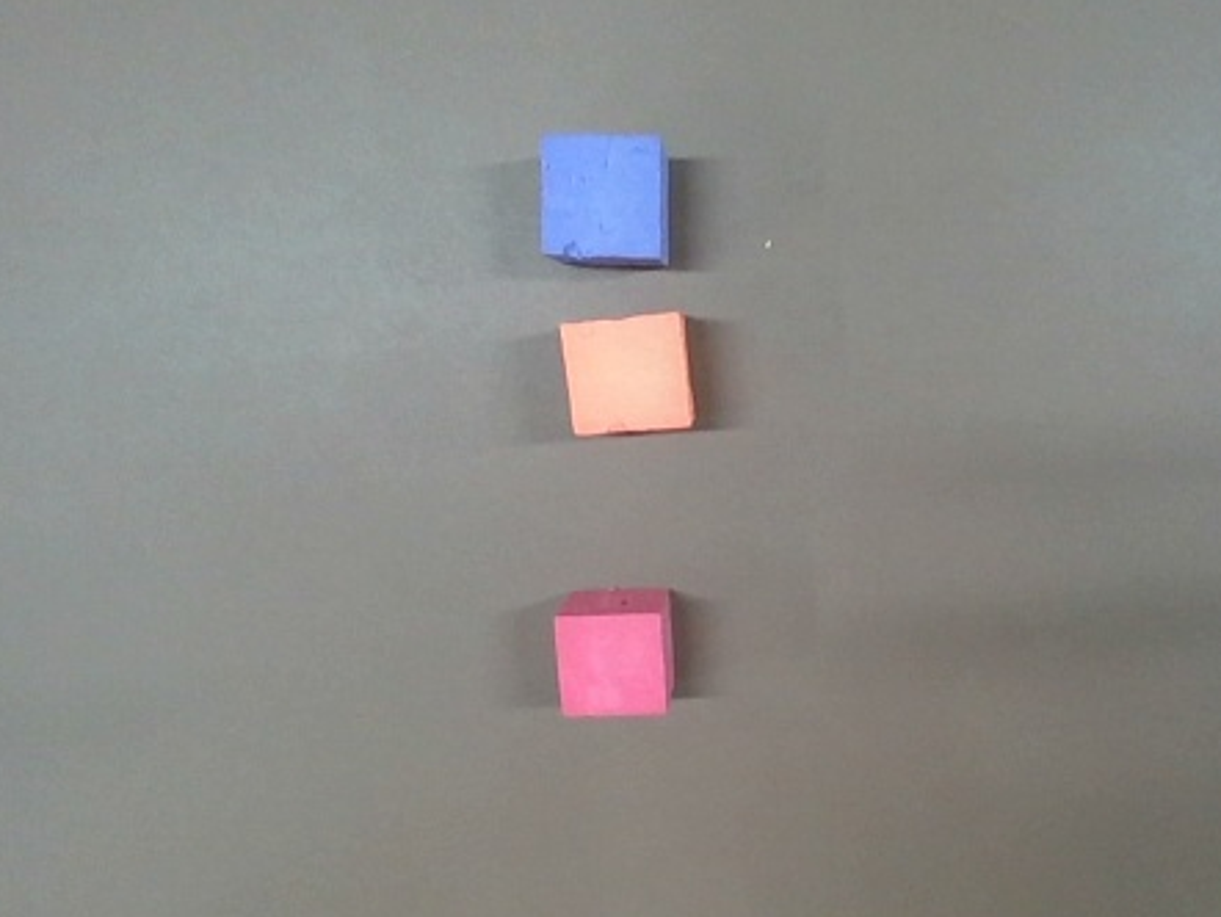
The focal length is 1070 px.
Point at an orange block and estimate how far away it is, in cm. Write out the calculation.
Pixel: (625, 363)
Edge pixels: (568, 382), (686, 369)
Size in pixels = √((686 - 568)² + (382 - 369)²) = 119 px
True size ≈ 6.2 cm
Depth = focal length × true size / size in pixels = 1070 × 6.2 / 119 = 55.7 cm
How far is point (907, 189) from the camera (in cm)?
59.5
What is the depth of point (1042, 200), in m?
0.595
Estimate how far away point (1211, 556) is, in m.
0.642
